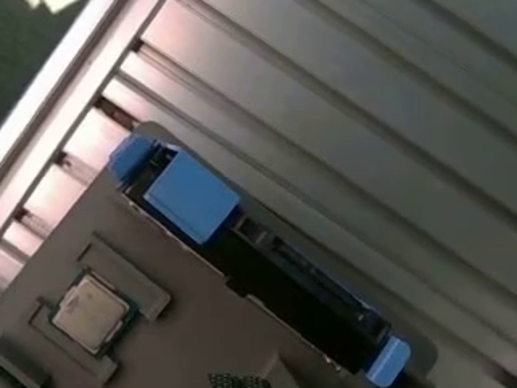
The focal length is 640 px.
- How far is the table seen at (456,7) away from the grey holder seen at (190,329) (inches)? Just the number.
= 9.7
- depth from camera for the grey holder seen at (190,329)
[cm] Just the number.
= 36.0
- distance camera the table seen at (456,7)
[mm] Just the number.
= 389
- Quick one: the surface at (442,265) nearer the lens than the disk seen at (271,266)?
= no
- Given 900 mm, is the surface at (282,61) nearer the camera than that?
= yes
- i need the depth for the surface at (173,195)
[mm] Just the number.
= 210
